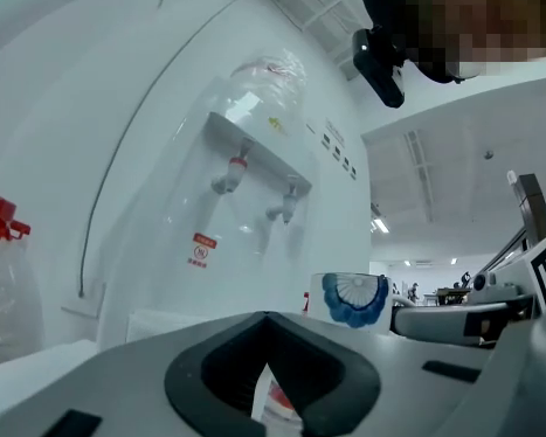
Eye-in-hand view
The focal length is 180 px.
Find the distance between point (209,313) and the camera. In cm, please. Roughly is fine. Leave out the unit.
22
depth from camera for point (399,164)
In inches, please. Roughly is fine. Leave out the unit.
124
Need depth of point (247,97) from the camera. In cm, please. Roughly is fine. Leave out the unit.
28
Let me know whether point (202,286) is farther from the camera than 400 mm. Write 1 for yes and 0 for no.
0
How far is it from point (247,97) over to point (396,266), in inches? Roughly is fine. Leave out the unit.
285
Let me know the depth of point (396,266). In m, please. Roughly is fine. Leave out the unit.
5.56
